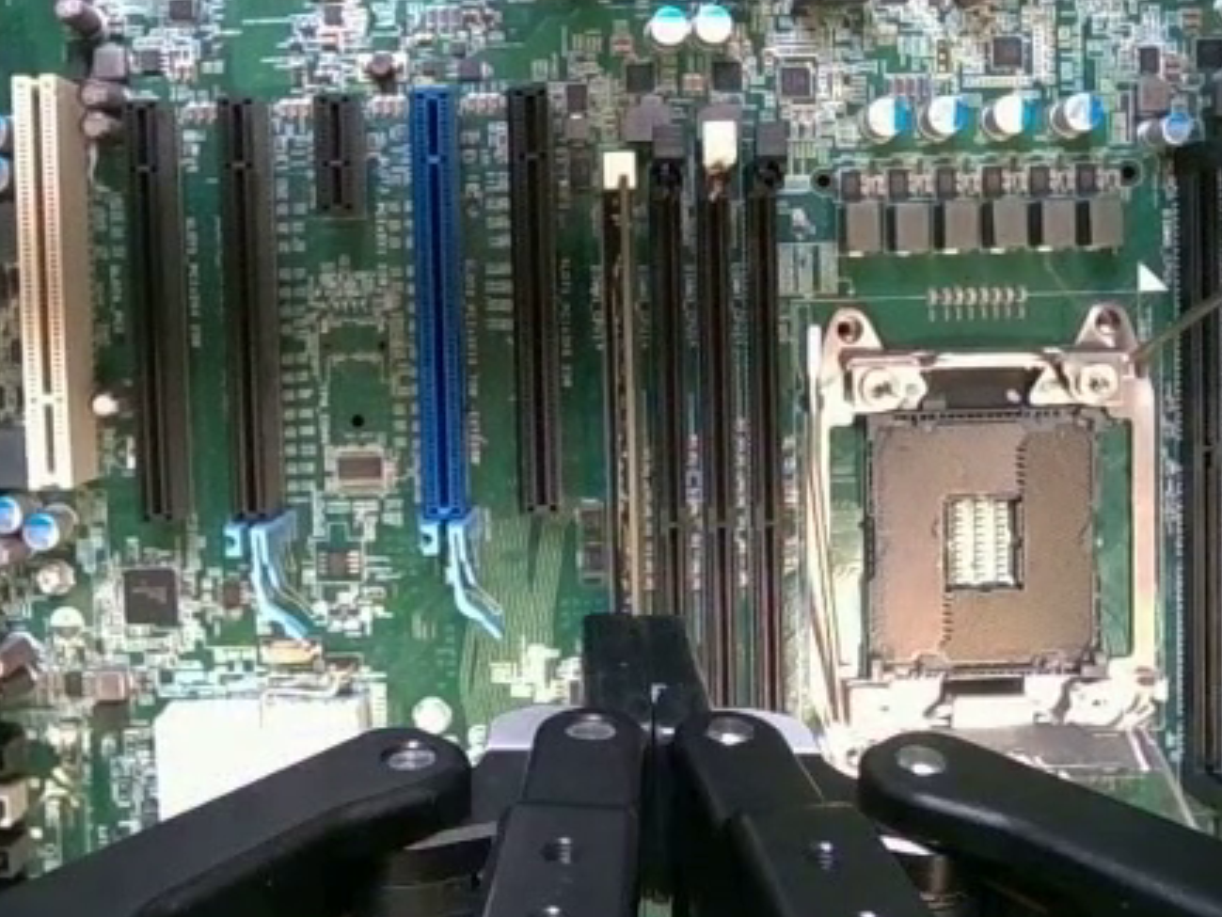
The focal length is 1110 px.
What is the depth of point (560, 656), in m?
0.24
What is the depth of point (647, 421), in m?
0.24
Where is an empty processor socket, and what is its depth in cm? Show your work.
Position in the image: (980, 543)
Edge pixels: (983, 416), (983, 672)
Size in pixels = 672 - 416 = 256 px
Actual size ~ 5.6 cm
Distance = focal length * actual size / size in pixels = 1110 * 5.6 / 256 = 24.3 cm
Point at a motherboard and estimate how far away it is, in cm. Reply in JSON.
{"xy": [354, 266], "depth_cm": 24.3}
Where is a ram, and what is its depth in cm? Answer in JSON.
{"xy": [715, 407], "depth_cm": 23.8}
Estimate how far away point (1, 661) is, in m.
0.23
